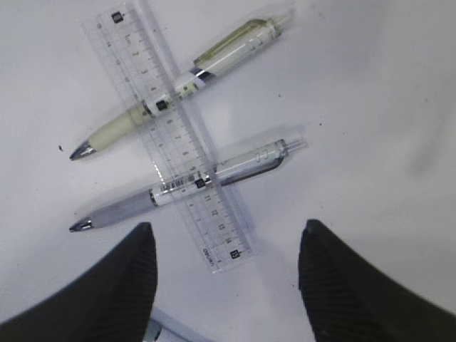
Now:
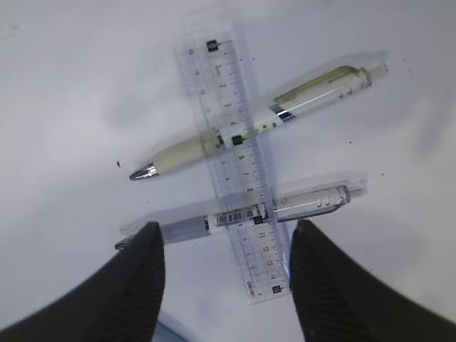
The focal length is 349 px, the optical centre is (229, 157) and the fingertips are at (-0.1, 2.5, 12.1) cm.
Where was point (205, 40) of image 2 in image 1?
[110, 13]
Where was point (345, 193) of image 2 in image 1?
[282, 146]
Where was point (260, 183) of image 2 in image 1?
[193, 145]
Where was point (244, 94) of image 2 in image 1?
[158, 59]
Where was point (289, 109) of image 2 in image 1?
[207, 68]
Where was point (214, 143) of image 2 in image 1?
[140, 111]
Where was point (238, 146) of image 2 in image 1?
[164, 111]
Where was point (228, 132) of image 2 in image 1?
[151, 98]
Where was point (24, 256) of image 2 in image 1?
out of view
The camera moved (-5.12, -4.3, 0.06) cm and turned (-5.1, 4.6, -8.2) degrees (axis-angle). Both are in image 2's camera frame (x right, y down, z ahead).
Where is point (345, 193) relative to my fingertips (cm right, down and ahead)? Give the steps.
In image 1: (282, 146)
Lens distortion: small
With the camera's turn undone = (282, 146) rotated by (5.1, -4.6, 8.2) degrees = (257, 121)
Parallax in x = 257 - 345 = -88 px
Pixels from centre = 257 - 229 = 28 px
Depth = (focal length * move right - pixels from centre * move ahead) / parallax = (349 * (-5.12) - 28 * 0.06) / (-88) = (-1786.88 - 1.68) / (-88) = -1788.56 / (-88) = 20.3 cm
Right of the camera = (x - centre x) * depth / focal length = (345 - 229) * 20.3 / 349 = 6.7 cm
Down from the camera = (y - centre y) * depth / focal length = (193 - 157) * 20.3 / 349 = 2.1 cm
From the fingertips = (right, down, depth) - fingertips = (6.7, 2.1, 20.3) - (-0.1, 2.5, 12.1) = (6.8, -0.4, 8.2) cm
Between the fingers? no
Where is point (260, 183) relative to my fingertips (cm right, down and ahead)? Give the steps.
In image 1: (193, 145)
Lens distortion: small
With the camera's turn undone = (193, 145) rotated by (5.1, -4.6, 8.2) degrees = (168, 106)
Parallax in x = 168 - 260 = -92 px
Pixels from centre = 168 - 229 = -61 px
Depth = (focal length * move right - pixels from centre * move ahead) / parallax = (349 * (-5.12) - (-61) * 0.06) / (-92) = (-1786.88 - (-3.66)) / (-92) = -1783.22 / (-92) = 19.4 cm
Right of the camera = (x - centre x) * depth / focal length = (260 - 229) * 19.4 / 349 = 1.7 cm
Down from the camera = (y - centre y) * depth / focal length = (183 - 157) * 19.4 / 349 = 1.4 cm
From the fingertips = (right, down, depth) - fingertips = (1.7, 1.4, 19.4) - (-0.1, 2.5, 12.1) = (1.8, -1.1, 7.3) cm
Between the fingers? no
